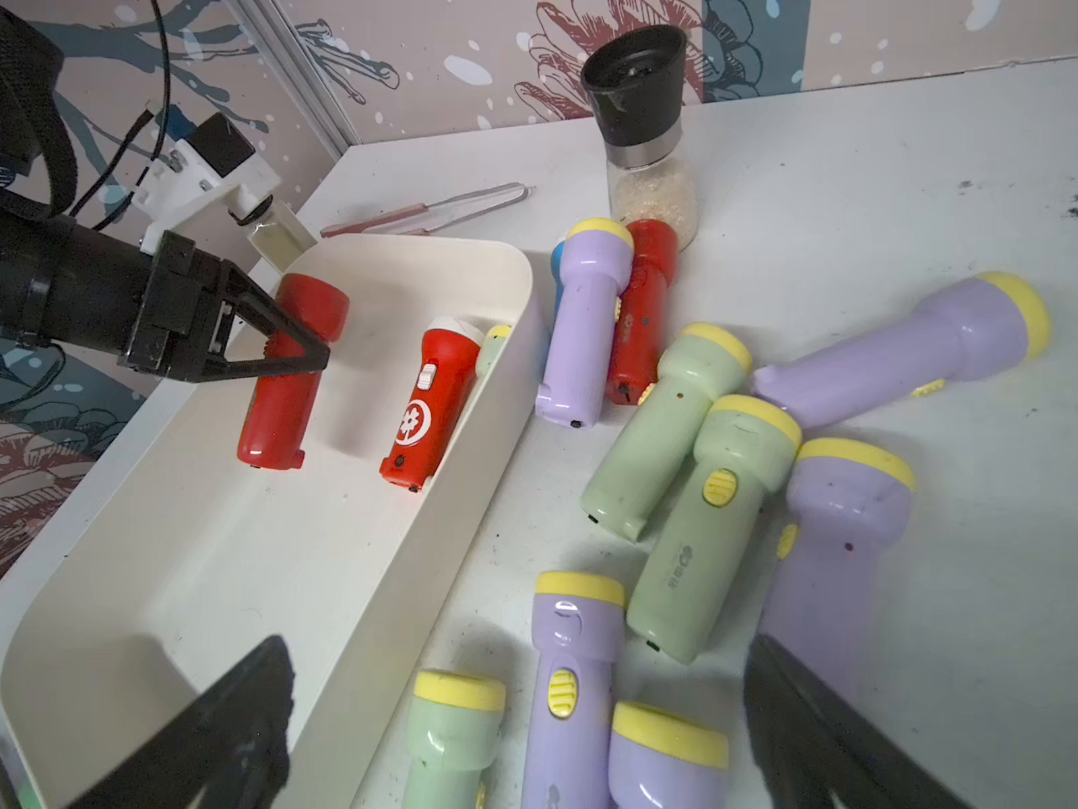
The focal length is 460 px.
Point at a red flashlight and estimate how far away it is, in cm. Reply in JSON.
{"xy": [636, 344], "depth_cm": 28.0}
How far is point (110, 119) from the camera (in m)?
0.514
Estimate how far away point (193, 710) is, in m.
0.072
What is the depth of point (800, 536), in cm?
19.8
